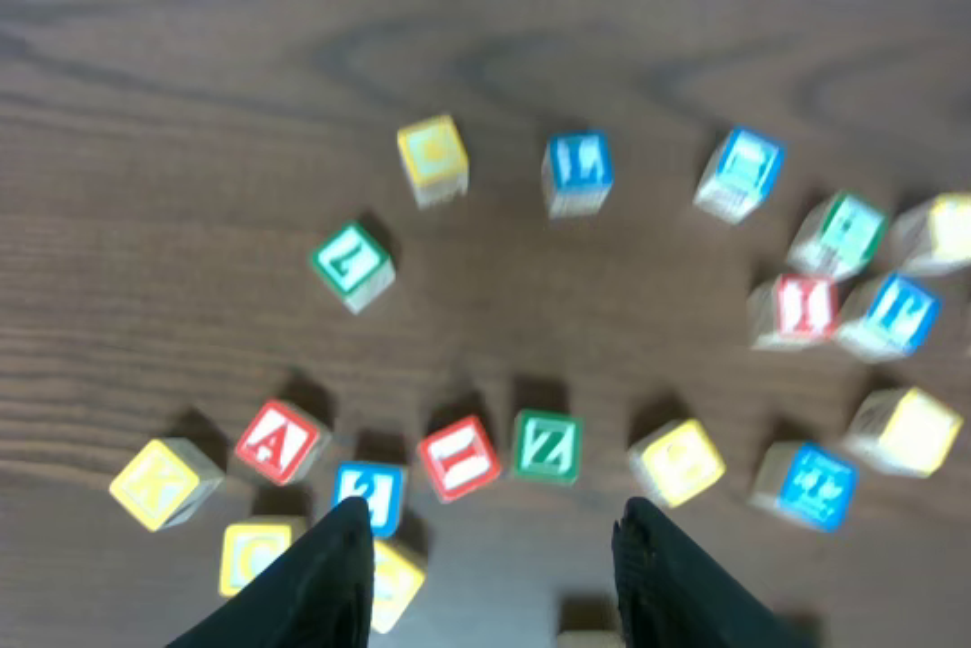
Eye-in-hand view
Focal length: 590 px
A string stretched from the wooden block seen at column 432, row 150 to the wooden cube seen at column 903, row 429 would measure twenty-seven centimetres.
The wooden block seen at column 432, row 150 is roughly three centimetres across.
